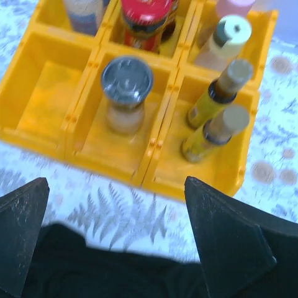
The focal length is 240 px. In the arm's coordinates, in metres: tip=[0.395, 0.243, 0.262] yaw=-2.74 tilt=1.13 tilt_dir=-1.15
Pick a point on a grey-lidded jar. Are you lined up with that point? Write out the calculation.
Grey-lidded jar: pixel (126, 90)
Going straight down, the gripper lands at: (124, 203)
Gap right in the image ≈ 0.006 m
Gap up in the image ≈ 0.122 m
Image right, in the arm's axes = (cos(yaw), sin(yaw)) = (cos(-2.74), sin(-2.74)) = (-0.920, -0.391)
Image up, in the arm's axes = (-sin(yaw), cos(yaw)) = (0.391, -0.920)
Move = gap right × image right + gap up × image up = 0.006 × (-0.920, -0.391) + 0.122 × (0.391, -0.920) = (0.042, -0.115) m
New position = tip + move = (0.395, 0.243) + (0.042, -0.115) = (0.437, 0.128) m
Distance to move = √(0.042² + (-0.115)²) = 0.122 m
Lined up (within 0.02 m)? 0.122 ≥ 0.02, so no
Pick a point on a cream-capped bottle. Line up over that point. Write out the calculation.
Cream-capped bottle: pixel (223, 40)
Going straight down, the gripper lands at: (124, 203)
Gap right in the image ≈ 0.138 m
Gap up in the image ≈ 0.209 m
Image right, in the arm's axes = (cos(yaw), sin(yaw)) = (cos(-2.74), sin(-2.74)) = (-0.920, -0.391)
Image up, in the arm's axes = (-sin(yaw), cos(yaw)) = (0.391, -0.920)
Move = gap right × image right + gap up × image up = 0.138 × (-0.920, -0.391) + 0.209 × (0.391, -0.920) = (-0.045, -0.246) m
New position = tip + move = (0.395, 0.243) + (-0.045, -0.246) = (0.350, -0.003) m
Distance to move = √((-0.045)² + (-0.246)²) = 0.250 m
Lined up before the move (within 0.02 m)? 0.250 ≥ 0.02, so no
